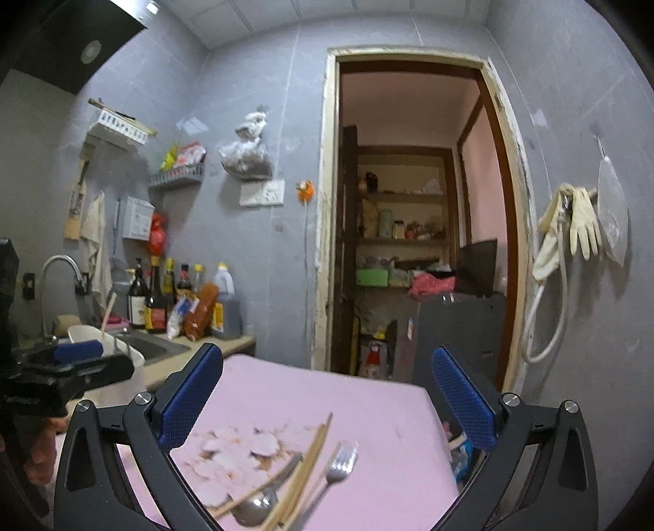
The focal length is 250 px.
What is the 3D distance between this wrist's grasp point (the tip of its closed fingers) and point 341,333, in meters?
1.445

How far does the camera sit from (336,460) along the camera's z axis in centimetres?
25.7

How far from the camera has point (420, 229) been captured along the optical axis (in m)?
1.964

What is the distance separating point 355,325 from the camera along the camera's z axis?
1760 mm

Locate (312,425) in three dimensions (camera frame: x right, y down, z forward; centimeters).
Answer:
(-1.8, 23.7, 34.1)

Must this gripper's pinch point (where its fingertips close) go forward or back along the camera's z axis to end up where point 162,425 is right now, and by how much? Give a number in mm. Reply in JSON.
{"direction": "back", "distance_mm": 73}

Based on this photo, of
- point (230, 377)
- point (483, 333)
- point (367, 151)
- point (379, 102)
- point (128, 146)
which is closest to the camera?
point (230, 377)

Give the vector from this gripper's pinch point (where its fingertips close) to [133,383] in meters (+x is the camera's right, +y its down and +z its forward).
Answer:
(-0.227, 0.094, 0.082)

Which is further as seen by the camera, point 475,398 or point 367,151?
point 367,151

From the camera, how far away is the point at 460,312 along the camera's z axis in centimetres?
103.3

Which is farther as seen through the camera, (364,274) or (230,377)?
(364,274)

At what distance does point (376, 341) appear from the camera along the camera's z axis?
187.5cm

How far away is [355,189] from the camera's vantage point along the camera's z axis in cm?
173.4

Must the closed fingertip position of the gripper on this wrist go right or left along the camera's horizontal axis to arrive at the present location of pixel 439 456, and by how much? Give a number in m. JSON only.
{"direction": "right", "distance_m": 0.153}

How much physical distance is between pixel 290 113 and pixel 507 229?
947 millimetres

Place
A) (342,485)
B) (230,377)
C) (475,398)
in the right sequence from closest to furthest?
(475,398)
(342,485)
(230,377)

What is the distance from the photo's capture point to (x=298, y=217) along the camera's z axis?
0.814m

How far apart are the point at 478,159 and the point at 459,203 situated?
47.7 cm

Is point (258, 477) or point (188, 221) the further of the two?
point (188, 221)

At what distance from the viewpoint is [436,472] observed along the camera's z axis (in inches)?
8.26

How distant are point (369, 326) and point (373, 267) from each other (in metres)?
0.486

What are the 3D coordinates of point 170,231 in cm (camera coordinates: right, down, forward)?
(-67.2, -17.9, 94.4)

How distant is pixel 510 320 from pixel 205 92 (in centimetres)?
171.3

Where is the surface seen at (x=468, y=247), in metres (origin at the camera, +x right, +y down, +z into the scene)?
(0.877, -0.155, 1.345)

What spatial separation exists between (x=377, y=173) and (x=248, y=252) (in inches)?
64.49

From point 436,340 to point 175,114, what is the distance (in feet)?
5.494

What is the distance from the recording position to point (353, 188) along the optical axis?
1680 millimetres
